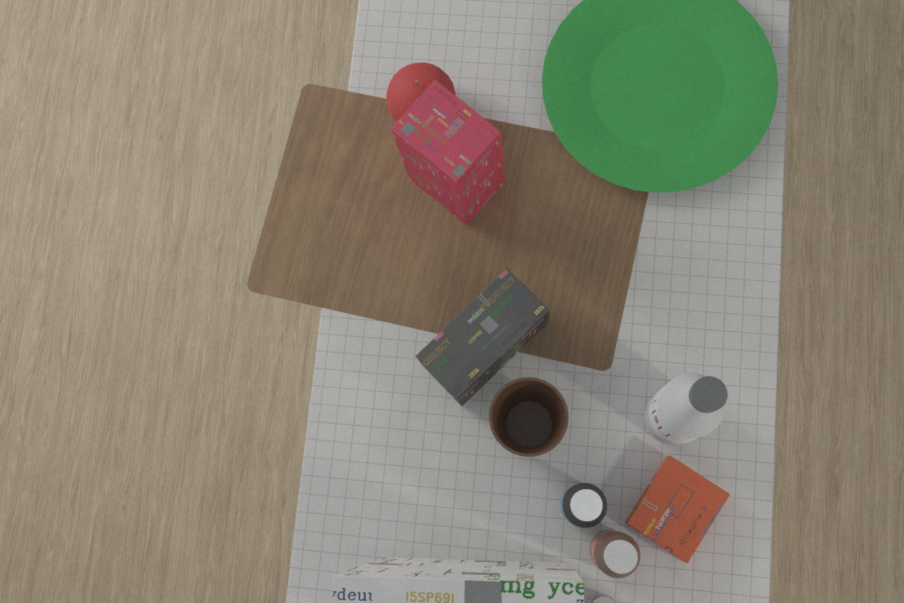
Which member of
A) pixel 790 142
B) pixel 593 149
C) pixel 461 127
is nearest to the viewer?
pixel 461 127

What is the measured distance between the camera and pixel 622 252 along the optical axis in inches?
44.42

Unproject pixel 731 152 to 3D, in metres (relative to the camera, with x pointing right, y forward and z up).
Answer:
(0.308, 1.126, 0.164)

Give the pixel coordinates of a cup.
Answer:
(528, 416)

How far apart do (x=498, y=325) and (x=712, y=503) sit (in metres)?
0.283

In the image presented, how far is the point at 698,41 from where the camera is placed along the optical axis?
3.825ft

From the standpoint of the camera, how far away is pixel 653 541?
1059 mm

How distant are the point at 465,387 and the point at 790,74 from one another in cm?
105.8

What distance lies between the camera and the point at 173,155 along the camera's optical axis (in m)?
1.839

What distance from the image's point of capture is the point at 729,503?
1.067 metres

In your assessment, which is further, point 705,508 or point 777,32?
point 777,32

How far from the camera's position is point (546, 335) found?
1.116 meters

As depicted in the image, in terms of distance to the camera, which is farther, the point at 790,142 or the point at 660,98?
the point at 790,142

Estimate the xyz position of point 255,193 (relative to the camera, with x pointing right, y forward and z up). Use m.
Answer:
(-0.350, 1.813, 0.193)

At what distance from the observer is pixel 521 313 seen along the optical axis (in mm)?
1048

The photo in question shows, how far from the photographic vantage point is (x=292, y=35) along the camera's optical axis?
186.8 centimetres

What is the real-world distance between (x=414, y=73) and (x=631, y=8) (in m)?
0.269

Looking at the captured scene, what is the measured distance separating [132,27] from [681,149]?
118.7 centimetres

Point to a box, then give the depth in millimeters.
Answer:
[677, 508], 1042 millimeters
